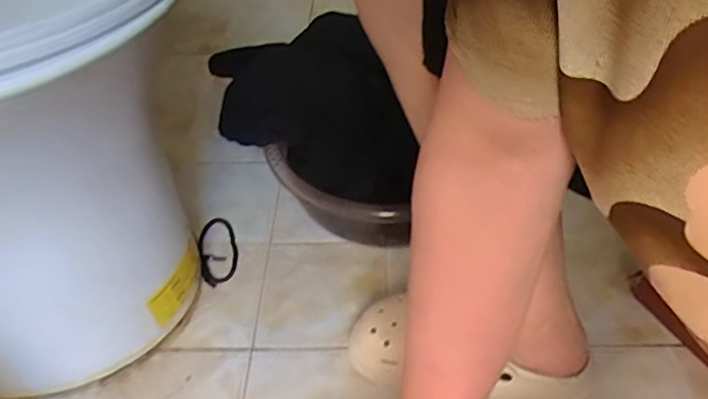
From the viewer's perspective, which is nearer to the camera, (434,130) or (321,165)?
(434,130)

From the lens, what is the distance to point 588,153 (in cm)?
27.0

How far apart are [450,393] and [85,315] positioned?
1.320 ft

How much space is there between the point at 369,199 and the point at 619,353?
12.04 inches

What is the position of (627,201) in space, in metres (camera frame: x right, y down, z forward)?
(0.125, 0.001, 0.262)

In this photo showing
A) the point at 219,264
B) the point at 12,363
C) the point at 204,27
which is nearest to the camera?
the point at 12,363

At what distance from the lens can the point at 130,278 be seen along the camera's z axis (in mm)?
601

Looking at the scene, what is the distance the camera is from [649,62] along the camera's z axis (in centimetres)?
20.8

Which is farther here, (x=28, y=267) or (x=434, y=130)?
(x=28, y=267)

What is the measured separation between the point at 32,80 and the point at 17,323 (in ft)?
0.957

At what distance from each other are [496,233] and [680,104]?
13.1 centimetres

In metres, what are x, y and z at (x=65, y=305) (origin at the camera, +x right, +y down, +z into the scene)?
(-0.271, 0.099, 0.560)

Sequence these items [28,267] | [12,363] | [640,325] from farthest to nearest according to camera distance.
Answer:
[640,325] → [12,363] → [28,267]

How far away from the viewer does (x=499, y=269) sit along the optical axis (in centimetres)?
32.8

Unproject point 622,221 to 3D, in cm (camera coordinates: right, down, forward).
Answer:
(12.8, 1.0, 27.4)

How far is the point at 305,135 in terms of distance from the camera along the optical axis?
621mm

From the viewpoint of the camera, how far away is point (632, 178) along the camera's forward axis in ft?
0.818

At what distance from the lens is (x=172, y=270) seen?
639mm

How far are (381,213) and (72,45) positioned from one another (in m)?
0.356

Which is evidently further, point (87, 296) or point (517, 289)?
point (87, 296)

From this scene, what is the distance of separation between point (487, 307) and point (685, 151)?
0.147 metres

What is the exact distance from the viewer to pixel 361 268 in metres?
0.703

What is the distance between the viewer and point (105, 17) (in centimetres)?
36.2
